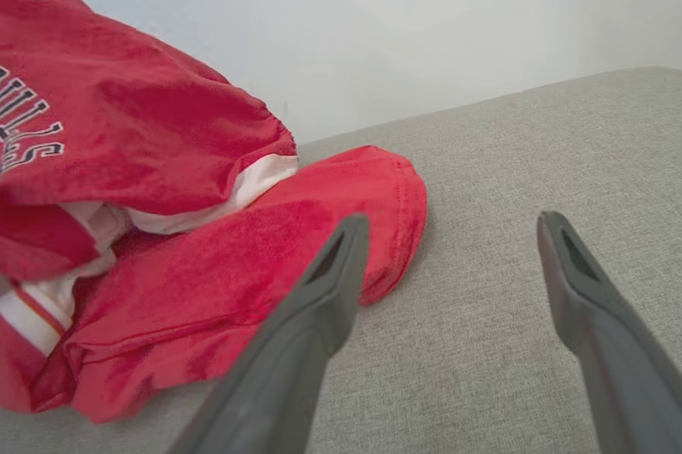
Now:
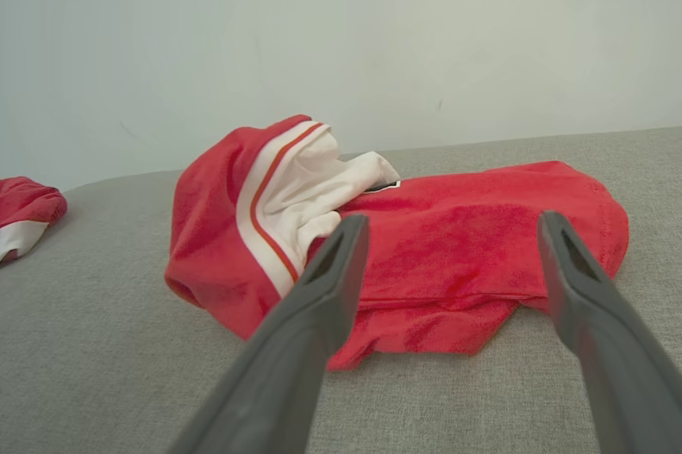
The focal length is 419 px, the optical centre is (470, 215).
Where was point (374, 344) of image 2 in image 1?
[150, 381]
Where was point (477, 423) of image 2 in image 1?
hidden
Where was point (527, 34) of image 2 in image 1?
[356, 21]
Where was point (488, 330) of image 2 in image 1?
hidden
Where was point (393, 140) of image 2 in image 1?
hidden
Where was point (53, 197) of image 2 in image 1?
out of view
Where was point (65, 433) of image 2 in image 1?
out of view
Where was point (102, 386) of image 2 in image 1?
out of view
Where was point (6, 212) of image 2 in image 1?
out of view
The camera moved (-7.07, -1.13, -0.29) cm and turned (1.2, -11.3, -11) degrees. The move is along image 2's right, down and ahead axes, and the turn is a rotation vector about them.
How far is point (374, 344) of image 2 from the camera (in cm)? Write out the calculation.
Same point in image 1: (150, 381)
Lens distortion: too large to triangulate
Depth by eye ≈ 21.7 cm
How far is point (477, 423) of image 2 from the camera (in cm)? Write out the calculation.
Same point in image 1: hidden, so can't triangulate
Depth by eye ≈ 20.0 cm
